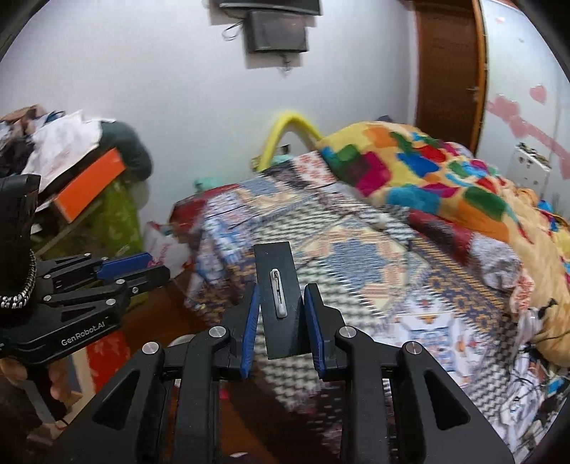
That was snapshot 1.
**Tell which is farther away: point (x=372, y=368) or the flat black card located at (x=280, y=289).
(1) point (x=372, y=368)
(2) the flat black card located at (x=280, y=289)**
(2)

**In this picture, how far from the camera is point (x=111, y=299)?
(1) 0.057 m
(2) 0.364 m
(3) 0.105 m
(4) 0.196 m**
(3)

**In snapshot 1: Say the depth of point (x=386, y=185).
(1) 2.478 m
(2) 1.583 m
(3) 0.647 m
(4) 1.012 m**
(3)

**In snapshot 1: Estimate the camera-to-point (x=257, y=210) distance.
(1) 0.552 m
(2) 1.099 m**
(1)

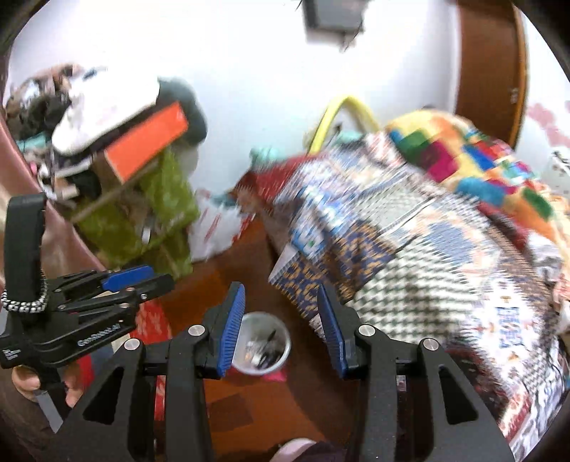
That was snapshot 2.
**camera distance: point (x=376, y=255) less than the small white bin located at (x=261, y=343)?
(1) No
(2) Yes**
(2)

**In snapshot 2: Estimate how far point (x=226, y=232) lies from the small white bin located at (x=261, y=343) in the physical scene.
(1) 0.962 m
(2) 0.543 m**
(2)

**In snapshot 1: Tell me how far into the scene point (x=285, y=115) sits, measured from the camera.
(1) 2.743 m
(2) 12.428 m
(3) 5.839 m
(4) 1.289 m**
(4)

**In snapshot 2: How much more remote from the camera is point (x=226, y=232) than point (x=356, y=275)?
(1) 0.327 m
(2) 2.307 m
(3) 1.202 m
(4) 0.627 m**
(4)

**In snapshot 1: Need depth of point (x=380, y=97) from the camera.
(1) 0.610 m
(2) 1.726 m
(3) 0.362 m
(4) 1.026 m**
(2)

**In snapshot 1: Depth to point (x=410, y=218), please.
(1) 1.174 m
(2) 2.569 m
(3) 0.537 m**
(3)

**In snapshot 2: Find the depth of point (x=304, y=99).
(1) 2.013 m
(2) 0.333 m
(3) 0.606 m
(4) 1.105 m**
(4)

